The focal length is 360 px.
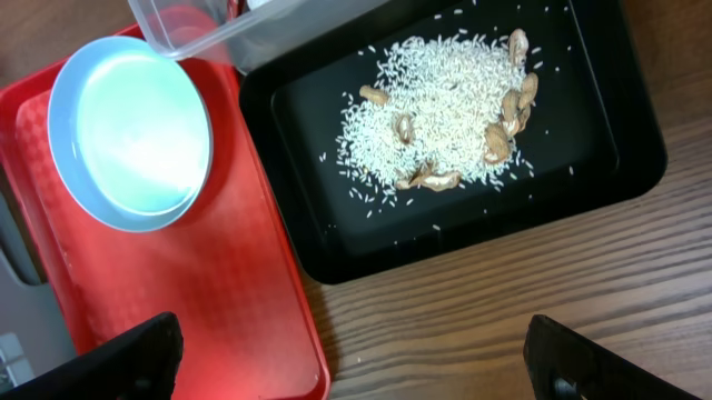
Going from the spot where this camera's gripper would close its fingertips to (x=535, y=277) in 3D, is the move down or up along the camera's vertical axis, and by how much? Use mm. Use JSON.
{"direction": "down", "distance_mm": 30}

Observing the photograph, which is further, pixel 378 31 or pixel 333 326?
pixel 333 326

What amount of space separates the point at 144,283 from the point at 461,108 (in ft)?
1.212

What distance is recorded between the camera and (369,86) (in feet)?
0.986

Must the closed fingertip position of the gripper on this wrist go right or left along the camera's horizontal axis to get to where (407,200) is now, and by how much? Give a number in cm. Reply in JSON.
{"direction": "right", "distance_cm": 4.7}

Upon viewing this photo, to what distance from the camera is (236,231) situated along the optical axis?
35.4 cm

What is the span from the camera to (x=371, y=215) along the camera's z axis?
0.319 metres

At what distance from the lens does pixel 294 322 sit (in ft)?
1.169

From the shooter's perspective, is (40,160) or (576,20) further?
(40,160)

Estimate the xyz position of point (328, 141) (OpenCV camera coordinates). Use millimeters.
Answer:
(-21, -51, 317)

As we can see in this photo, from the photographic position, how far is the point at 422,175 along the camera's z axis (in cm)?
30.0

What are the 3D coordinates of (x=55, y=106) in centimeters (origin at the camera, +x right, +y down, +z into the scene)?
(-29.5, -9.3, 35.4)

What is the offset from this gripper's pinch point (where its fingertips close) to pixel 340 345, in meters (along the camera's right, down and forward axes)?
(-0.011, 0.107, 0.256)

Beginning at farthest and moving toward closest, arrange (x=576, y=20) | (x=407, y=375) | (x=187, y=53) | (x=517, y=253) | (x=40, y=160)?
(x=40, y=160)
(x=407, y=375)
(x=517, y=253)
(x=576, y=20)
(x=187, y=53)

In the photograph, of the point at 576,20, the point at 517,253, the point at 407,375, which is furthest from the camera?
the point at 407,375

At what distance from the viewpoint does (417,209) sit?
1.013ft

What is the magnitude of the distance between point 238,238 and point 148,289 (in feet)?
0.430

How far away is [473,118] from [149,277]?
0.363m

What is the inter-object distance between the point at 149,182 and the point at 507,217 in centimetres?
34.0

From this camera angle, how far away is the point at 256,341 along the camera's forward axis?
37.0cm

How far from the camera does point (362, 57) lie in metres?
0.298

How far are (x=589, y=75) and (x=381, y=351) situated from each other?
29.0 cm

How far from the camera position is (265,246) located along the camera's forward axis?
0.349 metres

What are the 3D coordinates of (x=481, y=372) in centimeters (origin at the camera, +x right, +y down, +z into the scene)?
(11.6, 15.7, 32.3)

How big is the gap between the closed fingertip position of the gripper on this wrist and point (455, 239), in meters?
0.217

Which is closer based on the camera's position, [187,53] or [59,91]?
[187,53]

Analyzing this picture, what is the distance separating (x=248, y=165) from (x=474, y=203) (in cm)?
20.6
